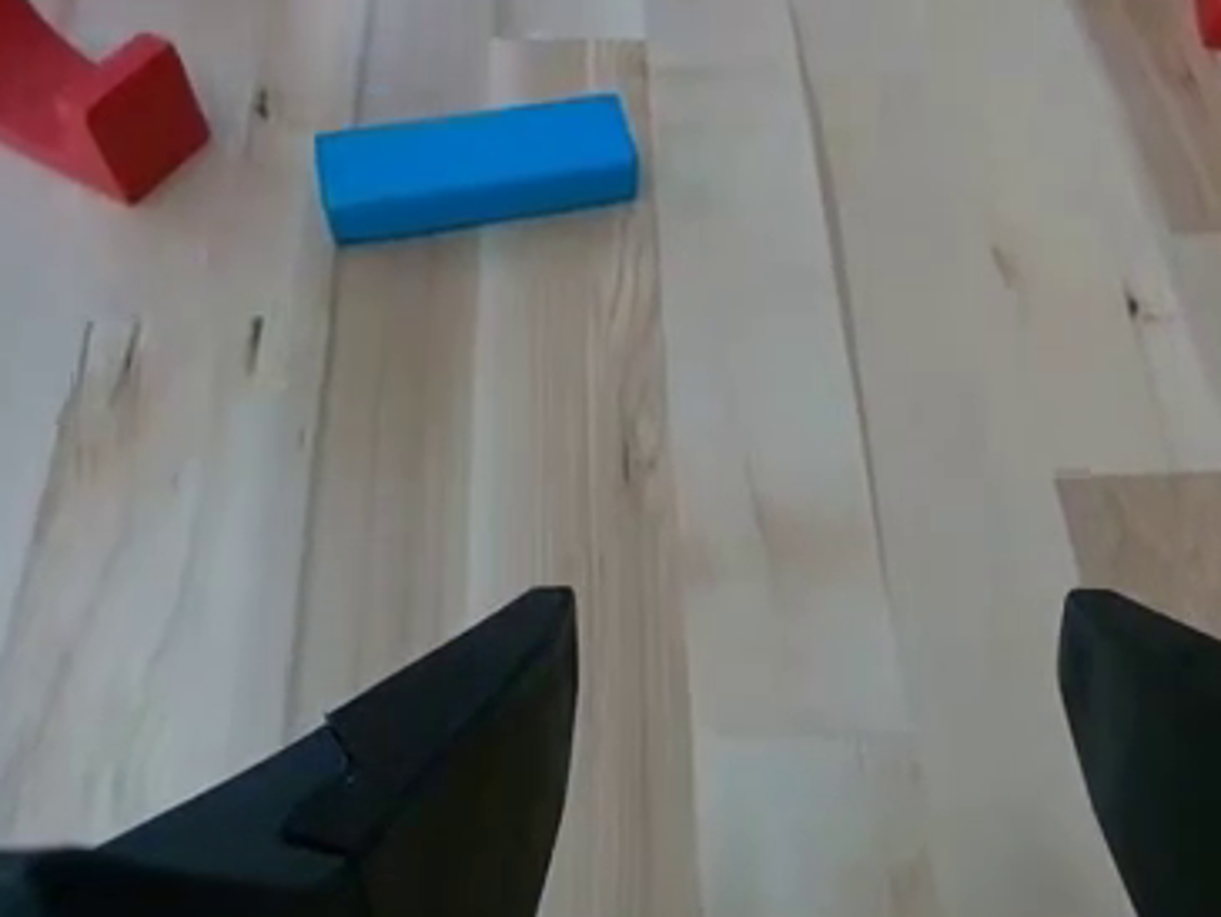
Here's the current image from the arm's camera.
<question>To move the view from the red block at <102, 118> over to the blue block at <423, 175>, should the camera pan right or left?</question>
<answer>Right.</answer>
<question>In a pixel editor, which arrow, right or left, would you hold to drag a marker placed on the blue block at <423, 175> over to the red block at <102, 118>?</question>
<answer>Left.</answer>
